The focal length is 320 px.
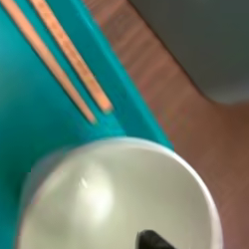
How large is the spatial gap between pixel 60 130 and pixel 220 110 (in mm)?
110

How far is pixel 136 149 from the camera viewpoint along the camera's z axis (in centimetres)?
11.6

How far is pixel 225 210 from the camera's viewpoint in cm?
23.4

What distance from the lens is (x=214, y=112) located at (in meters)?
0.23

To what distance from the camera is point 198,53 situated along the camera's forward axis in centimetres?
19.8

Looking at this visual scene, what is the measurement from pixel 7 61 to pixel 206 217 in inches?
5.05

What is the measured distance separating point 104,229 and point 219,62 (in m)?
0.12

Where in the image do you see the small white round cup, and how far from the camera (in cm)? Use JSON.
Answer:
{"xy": [115, 210], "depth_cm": 12.7}

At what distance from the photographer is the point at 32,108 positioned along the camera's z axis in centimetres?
18.1

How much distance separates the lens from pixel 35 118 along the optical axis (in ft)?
0.60

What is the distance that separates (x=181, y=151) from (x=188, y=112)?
1.04 inches

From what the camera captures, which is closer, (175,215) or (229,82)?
(175,215)

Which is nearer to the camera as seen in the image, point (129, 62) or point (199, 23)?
point (199, 23)

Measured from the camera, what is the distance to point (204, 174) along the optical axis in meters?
0.23

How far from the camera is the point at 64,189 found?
11.2 cm

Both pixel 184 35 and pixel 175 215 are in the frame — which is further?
pixel 184 35

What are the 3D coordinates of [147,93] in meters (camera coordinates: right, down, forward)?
(0.013, -0.020, 0.211)

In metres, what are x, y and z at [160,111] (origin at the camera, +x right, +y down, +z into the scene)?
(0.022, -0.008, 0.214)
